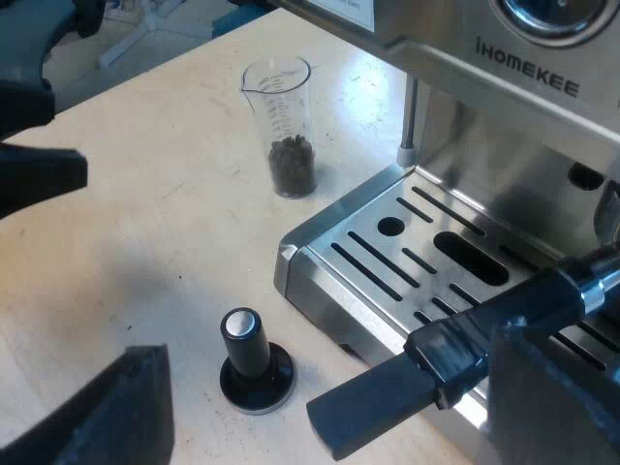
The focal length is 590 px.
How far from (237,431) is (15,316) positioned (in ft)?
0.69

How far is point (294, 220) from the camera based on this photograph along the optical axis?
501mm

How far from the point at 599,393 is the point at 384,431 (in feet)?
0.48

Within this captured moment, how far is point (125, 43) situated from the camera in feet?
6.74

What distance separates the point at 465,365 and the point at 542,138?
0.281 feet

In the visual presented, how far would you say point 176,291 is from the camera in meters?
0.46

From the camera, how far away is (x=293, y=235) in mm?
416

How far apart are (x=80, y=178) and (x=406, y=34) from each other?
0.672 feet

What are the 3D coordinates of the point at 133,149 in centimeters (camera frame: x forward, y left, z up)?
(58.4, 18.2, 9.3)

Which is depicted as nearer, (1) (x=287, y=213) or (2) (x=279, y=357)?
(2) (x=279, y=357)

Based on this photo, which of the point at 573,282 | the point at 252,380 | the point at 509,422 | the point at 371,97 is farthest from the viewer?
the point at 371,97

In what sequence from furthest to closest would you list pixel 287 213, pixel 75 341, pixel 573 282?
pixel 287 213, pixel 75 341, pixel 573 282

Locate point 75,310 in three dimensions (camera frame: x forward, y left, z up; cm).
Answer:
(45.9, 18.7, -5.1)

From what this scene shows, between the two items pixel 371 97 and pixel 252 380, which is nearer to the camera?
pixel 252 380

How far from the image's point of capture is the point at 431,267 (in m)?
0.39

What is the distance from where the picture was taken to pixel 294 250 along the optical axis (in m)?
0.41

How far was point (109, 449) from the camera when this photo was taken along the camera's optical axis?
8.4cm

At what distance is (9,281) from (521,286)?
0.41 meters

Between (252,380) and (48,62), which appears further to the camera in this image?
(48,62)

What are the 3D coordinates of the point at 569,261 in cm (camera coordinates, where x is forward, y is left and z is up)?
(24.7, -10.4, -0.7)

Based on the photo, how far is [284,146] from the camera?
0.47 meters

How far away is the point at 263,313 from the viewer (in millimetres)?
441

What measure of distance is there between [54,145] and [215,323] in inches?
11.55
